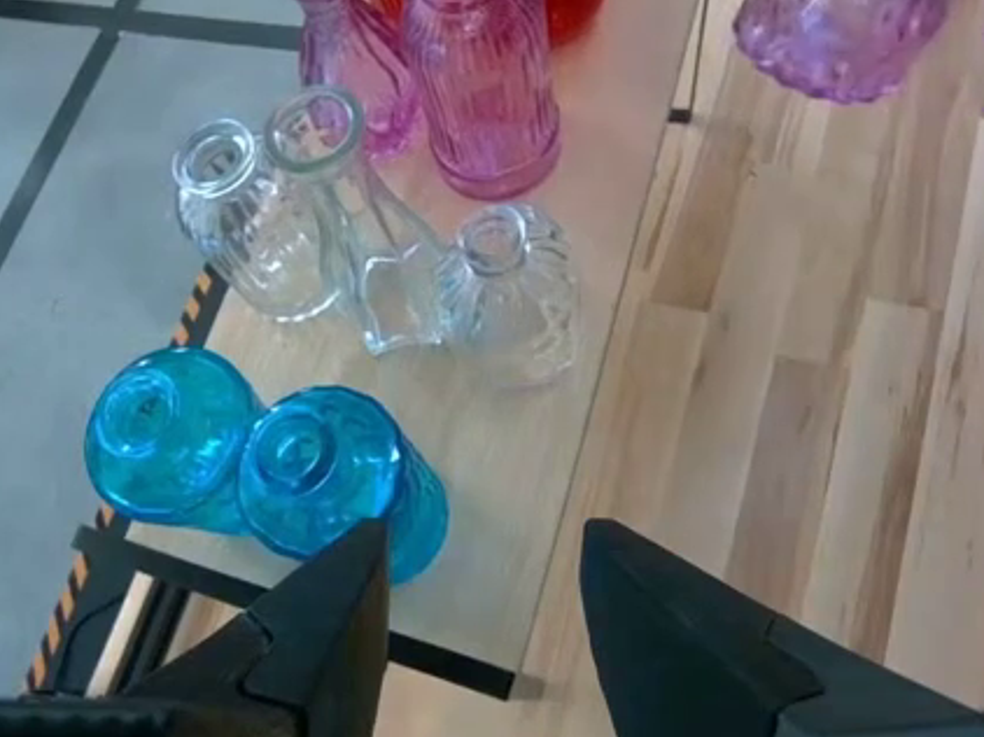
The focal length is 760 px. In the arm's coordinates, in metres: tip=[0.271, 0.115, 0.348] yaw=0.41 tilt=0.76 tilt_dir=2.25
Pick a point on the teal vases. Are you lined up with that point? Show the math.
Teal vases: at (250, 462)
Spot straight below the gripper: (602, 680)
Gap right in the picture ~ -0.099 m
Gap up in the picture ~ 0.057 m
Picture right, in the arm's axes = (cos(yaw), sin(yaw)) = (cos(0.41), sin(0.41)) = (0.917, 0.399)
Picture up, in the arm's axes = (-sin(yaw), cos(yaw)) = (-0.399, 0.917)
Move = gap right * picture right + gap up * picture up = -0.099 * (0.917, 0.399) + 0.057 * (-0.399, 0.917) = (-0.114, 0.013) m
Goal = tip + move = (0.271, 0.115) + (-0.114, 0.013) = (0.157, 0.128) m
Distance to move = sqrt((-0.114)**2 + 0.013**2) = 0.115 m
Lined up (within 0.02 m)? 0.115 >= 0.02, so no
